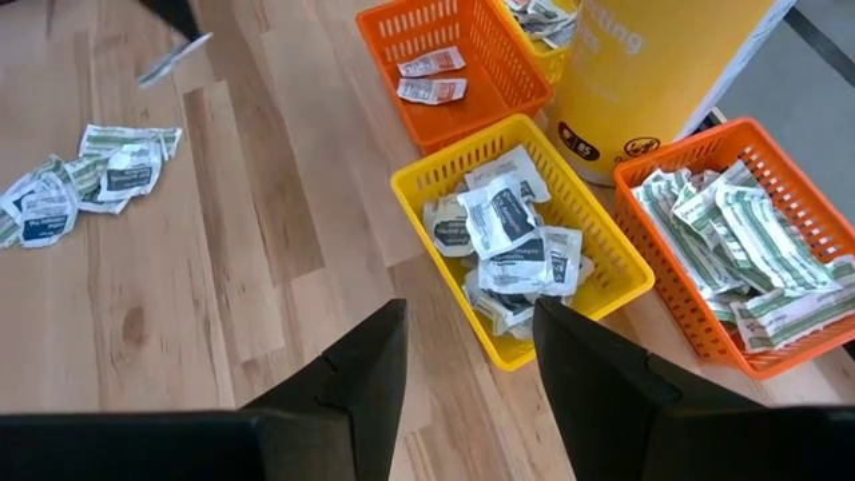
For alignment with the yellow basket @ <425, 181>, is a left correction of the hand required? yes
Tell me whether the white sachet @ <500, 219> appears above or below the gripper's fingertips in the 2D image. above
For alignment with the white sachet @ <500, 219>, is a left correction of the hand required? no
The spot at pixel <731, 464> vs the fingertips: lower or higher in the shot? lower
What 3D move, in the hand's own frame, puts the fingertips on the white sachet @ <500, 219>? right 3.4 centimetres; down 3.7 centimetres; forward 18.9 centimetres
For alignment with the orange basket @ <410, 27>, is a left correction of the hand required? yes
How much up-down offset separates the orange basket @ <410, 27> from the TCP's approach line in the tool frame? up 9.9 centimetres
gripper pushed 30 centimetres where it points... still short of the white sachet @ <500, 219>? no
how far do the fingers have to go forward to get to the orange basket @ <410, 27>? 34.1 centimetres
